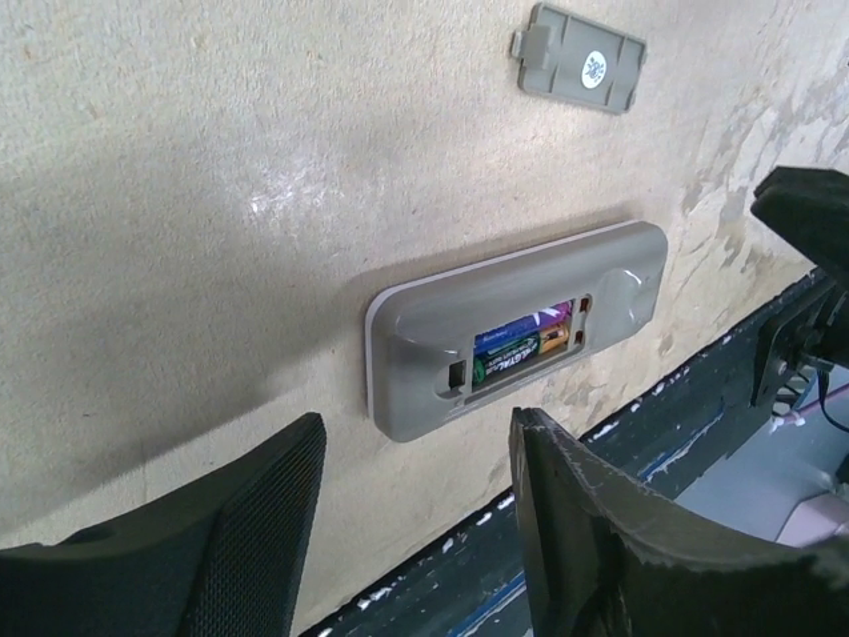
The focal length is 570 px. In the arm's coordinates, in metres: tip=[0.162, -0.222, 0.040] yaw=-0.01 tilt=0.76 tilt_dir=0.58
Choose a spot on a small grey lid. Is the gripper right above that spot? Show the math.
Small grey lid: pixel (581, 57)
Where the gripper would land: (386, 386)
Offset right in the picture ~ 0.082 m
Offset up in the picture ~ 0.084 m
Picture right, in the arm's axes = (cos(yaw), sin(yaw)) = (cos(-0.01), sin(-0.01)) = (1.000, -0.010)
Picture up, in the arm's axes = (-sin(yaw), cos(yaw)) = (0.010, 1.000)
Move = offset right * picture right + offset up * picture up = 0.082 * (1.000, -0.010) + 0.084 * (0.010, 1.000) = (0.083, 0.083) m
Target = tip + move = (0.162, -0.222) + (0.083, 0.083) = (0.245, -0.139) m
Distance to move = sqrt(0.083**2 + 0.083**2) = 0.117 m
Lined up (within 0.02 m)? 0.117 >= 0.02, so no
